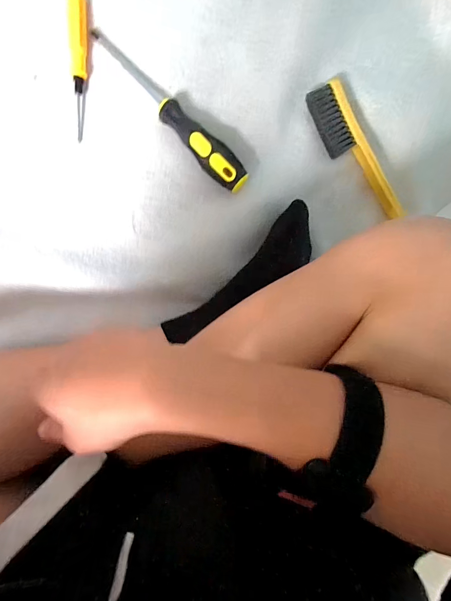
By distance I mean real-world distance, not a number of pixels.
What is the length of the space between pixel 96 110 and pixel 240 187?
0.17 metres

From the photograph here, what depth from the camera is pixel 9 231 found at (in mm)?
324

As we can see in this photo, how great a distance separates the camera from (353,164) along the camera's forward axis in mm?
326

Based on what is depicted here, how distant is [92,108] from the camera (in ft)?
1.04

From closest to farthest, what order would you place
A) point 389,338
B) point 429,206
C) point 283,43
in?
point 389,338
point 283,43
point 429,206

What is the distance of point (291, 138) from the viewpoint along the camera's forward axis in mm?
318

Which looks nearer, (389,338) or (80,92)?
(389,338)

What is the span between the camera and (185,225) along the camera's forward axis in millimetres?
337

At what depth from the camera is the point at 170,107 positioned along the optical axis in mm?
302

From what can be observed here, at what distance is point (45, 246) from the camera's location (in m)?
0.33

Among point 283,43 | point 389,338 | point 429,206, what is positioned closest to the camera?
point 389,338

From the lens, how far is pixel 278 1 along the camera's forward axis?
0.966 feet

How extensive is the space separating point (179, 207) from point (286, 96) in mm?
154

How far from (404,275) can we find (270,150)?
0.650 feet

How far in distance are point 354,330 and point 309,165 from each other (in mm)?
198

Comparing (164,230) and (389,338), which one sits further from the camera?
(164,230)

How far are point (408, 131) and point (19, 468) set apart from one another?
1.653 ft

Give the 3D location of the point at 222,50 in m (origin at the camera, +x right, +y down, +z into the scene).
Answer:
(-0.003, -0.248, 0.308)

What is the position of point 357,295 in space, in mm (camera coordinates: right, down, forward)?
(89, -3, 208)

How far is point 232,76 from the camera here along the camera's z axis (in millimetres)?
311

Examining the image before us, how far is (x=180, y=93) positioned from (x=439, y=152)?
0.28m

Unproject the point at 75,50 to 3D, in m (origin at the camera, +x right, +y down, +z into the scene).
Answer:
(-0.144, -0.239, 0.297)
